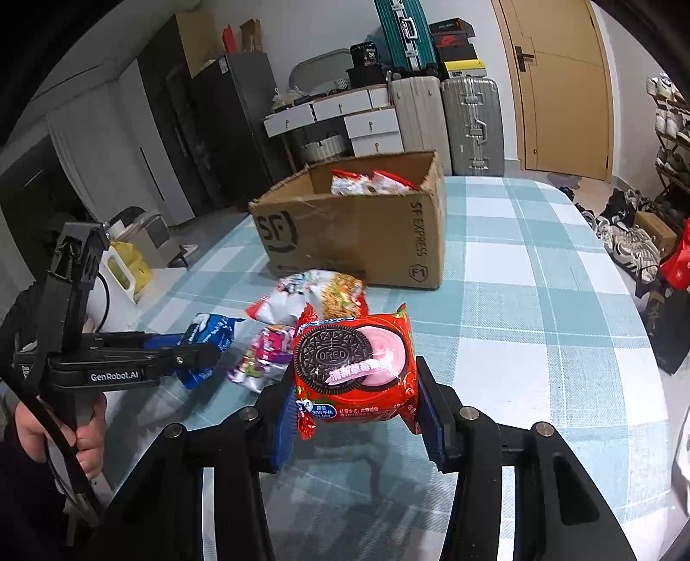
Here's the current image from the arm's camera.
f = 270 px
How far from the spot at (239, 398) is the red Oreo pack seen at (354, 367)?
16.2 centimetres.
I need to know which of the spot at (365, 501) and the spot at (294, 94) is farther from the camera.
The spot at (294, 94).
Give the pixel coordinates of a blue pack.
(213, 338)
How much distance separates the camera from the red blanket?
Not in view.
